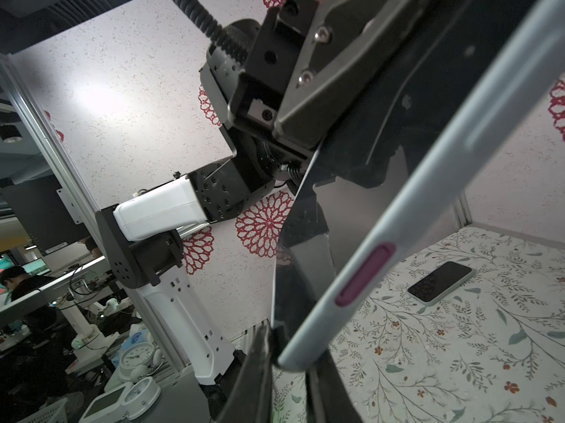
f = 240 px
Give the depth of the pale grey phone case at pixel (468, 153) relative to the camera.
3.9 cm
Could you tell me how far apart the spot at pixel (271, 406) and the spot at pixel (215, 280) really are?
73.4 cm
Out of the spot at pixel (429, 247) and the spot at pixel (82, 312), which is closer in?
the spot at pixel (429, 247)
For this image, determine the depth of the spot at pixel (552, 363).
34.0 cm
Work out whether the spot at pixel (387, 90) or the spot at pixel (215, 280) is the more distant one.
the spot at pixel (215, 280)
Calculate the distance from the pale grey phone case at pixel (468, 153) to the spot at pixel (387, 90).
4.1 cm
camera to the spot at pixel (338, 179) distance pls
8.4 cm
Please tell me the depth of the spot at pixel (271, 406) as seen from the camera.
7.0 cm
